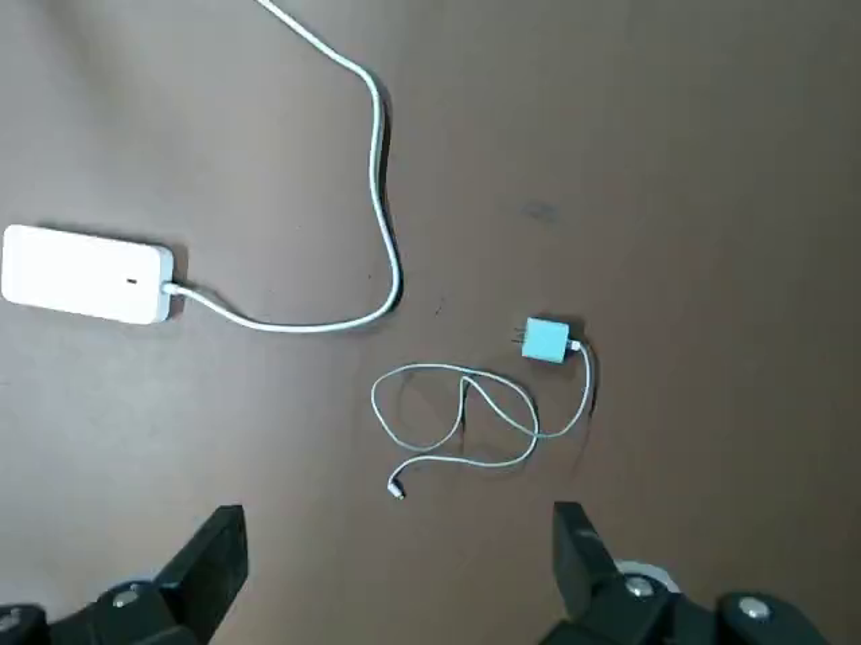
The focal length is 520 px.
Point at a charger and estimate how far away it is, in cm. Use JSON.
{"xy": [546, 341], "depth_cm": 55.5}
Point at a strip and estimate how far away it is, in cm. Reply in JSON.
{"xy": [86, 274], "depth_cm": 57.3}
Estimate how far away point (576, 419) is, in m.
0.586
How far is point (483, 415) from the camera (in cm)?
59.4
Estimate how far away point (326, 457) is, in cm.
61.1
